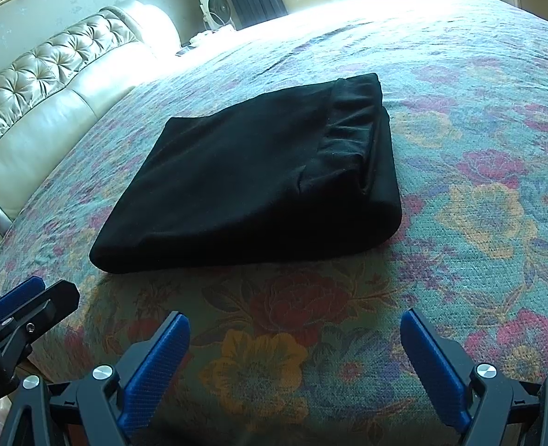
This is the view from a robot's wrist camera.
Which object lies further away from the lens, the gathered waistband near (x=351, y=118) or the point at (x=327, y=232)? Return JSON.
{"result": "gathered waistband near (x=351, y=118)"}

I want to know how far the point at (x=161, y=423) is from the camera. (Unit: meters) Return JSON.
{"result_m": 0.171}

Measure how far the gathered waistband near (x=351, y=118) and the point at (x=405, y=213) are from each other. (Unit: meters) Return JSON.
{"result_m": 0.088}

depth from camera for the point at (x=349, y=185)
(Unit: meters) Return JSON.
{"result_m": 0.169}

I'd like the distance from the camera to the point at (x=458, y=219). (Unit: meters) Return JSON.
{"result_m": 0.183}

